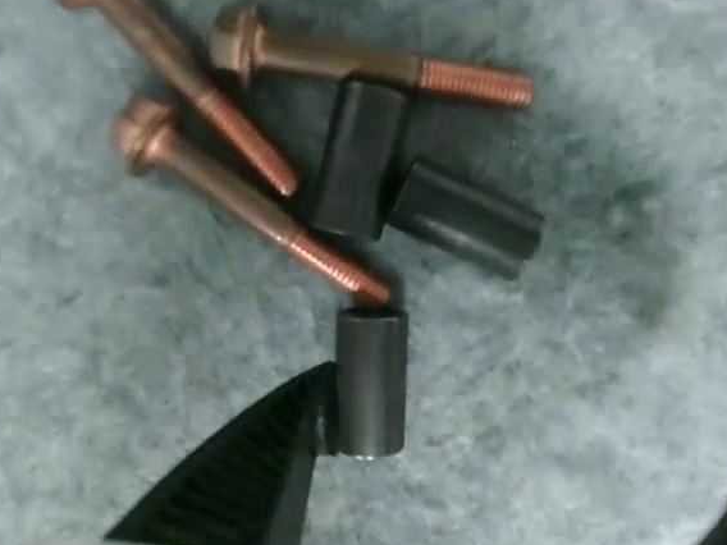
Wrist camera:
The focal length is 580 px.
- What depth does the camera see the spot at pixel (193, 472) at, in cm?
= 9.0
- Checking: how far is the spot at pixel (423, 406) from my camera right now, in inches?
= 5.8
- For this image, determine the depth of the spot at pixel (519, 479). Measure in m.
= 0.147
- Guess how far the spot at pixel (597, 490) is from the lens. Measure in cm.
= 14.7
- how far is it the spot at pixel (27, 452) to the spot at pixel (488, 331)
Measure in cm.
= 12.2
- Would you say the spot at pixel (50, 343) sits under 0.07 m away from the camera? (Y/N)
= N
